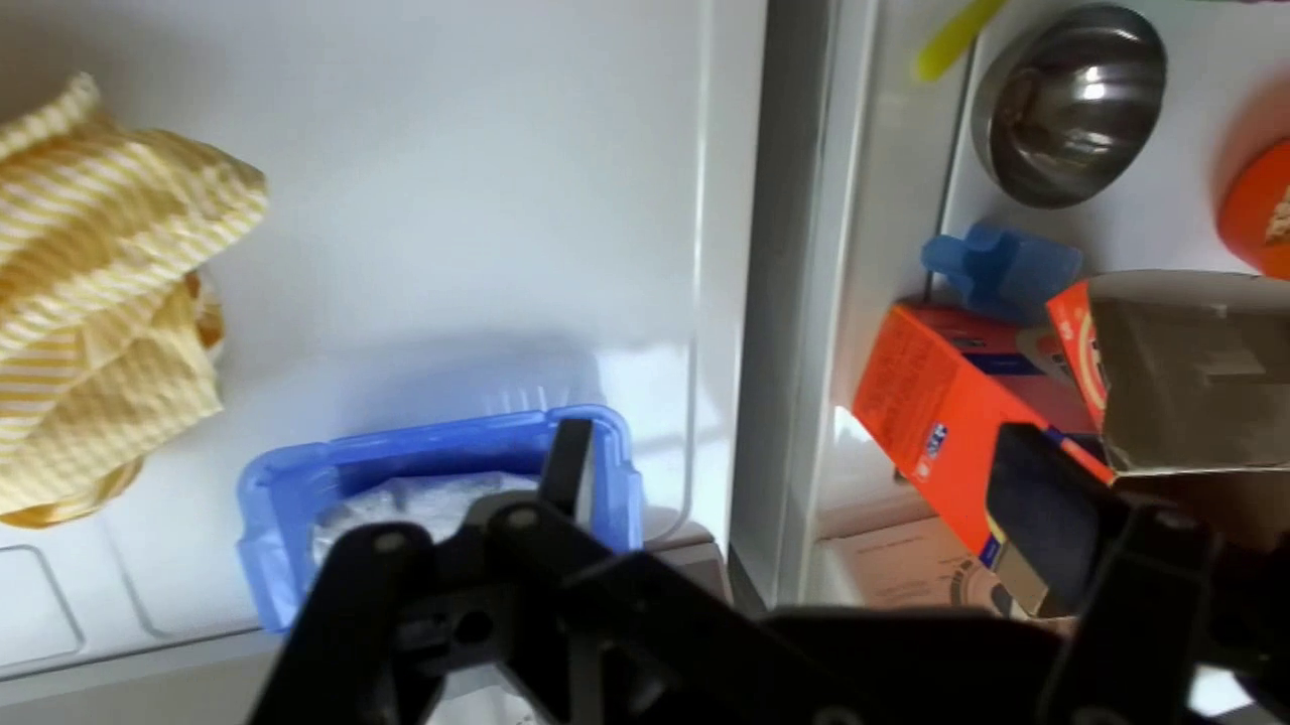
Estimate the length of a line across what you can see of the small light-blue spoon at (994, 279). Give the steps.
Real size ≈ 6.4 cm
Opposite edges: (984, 315), (1011, 227)
Size in pixels = √((1011 − 984)² + (315 − 227)²) = 92 px
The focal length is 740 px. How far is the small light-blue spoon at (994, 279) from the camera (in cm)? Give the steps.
Depth = focal length × real size / size in pixels = 740 × 6.4 / 92 = 51.5 cm
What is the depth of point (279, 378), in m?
0.459
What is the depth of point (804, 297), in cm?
56.1
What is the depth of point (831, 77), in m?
0.478
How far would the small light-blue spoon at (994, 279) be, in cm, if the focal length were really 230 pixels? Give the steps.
Depth = focal length × real size / size in pixels = 230 × 6.4 / 92 = 16.0 cm
